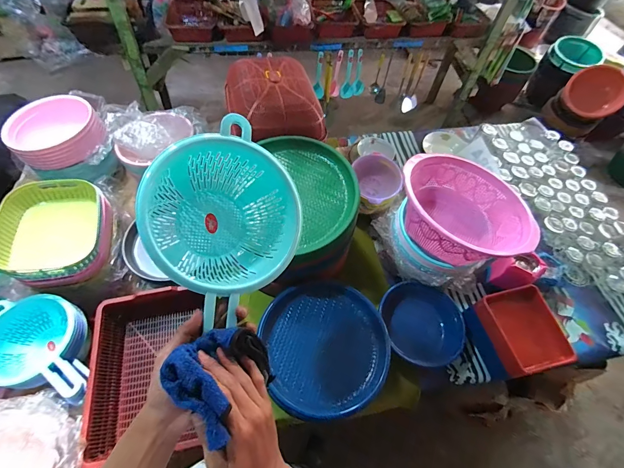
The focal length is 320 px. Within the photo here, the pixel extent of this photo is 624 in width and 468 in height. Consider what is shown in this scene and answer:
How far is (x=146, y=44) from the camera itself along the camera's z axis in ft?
5.72

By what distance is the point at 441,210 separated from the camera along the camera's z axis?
3.591 ft

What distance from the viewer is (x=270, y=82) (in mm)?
1042

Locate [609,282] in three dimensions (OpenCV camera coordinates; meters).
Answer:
(1.074, 0.175, 1.145)

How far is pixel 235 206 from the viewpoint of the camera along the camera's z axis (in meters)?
0.56

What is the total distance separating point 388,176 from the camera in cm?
116.5

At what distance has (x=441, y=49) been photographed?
241.1 cm

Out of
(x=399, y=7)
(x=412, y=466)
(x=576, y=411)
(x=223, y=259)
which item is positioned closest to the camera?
(x=223, y=259)

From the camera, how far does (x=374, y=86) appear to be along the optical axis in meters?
2.05

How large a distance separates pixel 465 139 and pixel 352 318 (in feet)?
3.75

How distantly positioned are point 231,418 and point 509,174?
1.36 meters

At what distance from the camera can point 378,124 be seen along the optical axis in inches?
100.10

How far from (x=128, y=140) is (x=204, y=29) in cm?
107.4

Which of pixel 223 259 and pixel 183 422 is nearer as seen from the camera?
pixel 183 422

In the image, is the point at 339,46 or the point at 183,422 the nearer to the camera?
the point at 183,422

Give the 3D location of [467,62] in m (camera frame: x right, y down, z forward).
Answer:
(1.013, -1.112, 2.062)

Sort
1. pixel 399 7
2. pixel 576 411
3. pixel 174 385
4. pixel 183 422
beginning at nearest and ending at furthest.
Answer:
1. pixel 174 385
2. pixel 183 422
3. pixel 576 411
4. pixel 399 7

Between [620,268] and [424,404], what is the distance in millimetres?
913

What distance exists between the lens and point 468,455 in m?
1.36

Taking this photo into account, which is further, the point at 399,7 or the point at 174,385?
the point at 399,7

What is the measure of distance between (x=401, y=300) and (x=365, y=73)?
4.967 ft

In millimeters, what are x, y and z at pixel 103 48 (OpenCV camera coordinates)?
(-1155, -1030, 1759)

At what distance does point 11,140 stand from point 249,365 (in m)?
1.33
